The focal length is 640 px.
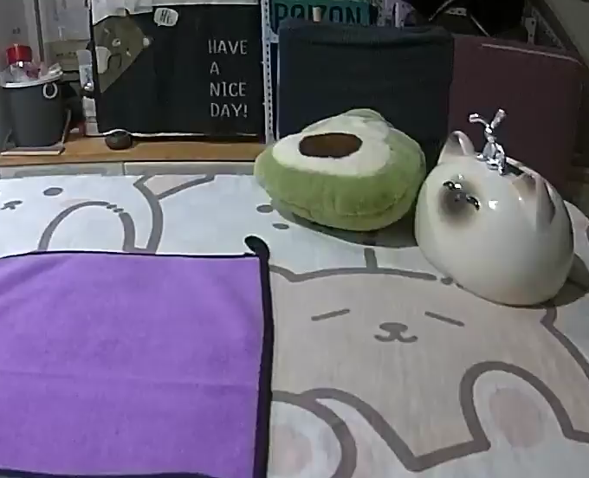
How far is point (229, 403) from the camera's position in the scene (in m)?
0.432

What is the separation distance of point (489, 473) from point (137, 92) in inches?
83.10

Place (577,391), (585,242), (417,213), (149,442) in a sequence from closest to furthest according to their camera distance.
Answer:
(149,442) < (577,391) < (417,213) < (585,242)

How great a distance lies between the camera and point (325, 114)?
1.365 meters

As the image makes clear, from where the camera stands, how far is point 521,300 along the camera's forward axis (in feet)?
1.850

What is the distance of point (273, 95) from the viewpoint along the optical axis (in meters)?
2.216

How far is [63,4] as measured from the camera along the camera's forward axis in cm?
243.1

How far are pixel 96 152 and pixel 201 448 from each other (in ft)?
6.766

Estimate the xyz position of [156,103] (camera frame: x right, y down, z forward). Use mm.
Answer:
(-483, -502, 2284)

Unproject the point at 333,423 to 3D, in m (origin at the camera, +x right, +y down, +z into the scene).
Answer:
(0.028, 0.123, 0.426)

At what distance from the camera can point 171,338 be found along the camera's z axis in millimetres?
493

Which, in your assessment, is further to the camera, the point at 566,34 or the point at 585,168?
the point at 585,168

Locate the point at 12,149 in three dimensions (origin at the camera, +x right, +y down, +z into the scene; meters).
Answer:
(-1.056, -0.372, 2.293)

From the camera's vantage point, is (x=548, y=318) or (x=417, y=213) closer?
(x=548, y=318)

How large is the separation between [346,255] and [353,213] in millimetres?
41

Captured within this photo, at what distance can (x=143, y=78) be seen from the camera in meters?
2.241

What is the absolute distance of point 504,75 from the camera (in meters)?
1.892

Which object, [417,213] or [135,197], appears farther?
[135,197]

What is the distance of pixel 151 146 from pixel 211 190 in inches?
64.45

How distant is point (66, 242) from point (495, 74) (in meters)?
1.612

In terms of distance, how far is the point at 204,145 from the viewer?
232.3 cm

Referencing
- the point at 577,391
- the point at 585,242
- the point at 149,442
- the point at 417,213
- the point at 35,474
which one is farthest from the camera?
the point at 585,242

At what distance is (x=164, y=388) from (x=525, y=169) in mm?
400
